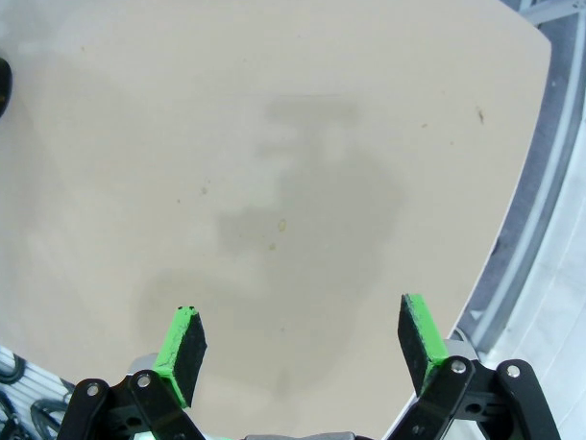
1. Depth estimate for the point at (407, 169), please.
The depth is 0.324m.
2. If you measured from the camera, would the point at (564, 201) or the point at (479, 155) be closer?
The point at (479, 155), it seems.
3. How far off is the point at (148, 149) from whoever took this picture?
Somewhere near 0.300m.
4. Need depth of the point at (297, 141) from the camera.
About 0.310m.
